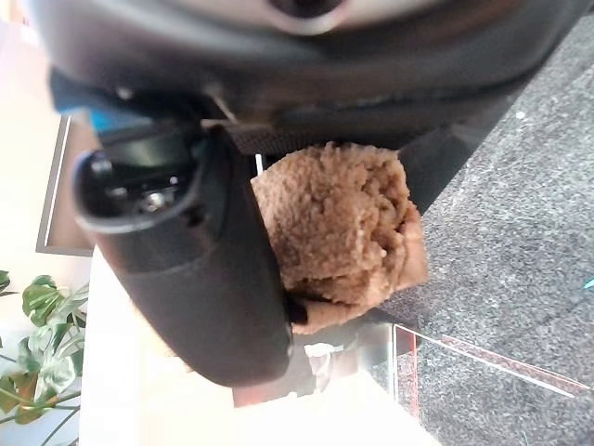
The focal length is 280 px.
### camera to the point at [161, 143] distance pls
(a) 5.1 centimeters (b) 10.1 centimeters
a

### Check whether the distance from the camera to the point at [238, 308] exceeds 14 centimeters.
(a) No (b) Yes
a

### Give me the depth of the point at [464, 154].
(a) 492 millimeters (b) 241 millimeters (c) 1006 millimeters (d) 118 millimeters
d

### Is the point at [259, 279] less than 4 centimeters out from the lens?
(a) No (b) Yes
a

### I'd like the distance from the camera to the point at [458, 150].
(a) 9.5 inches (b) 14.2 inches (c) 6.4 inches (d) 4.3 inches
d

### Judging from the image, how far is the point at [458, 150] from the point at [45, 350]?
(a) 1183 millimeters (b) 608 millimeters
a

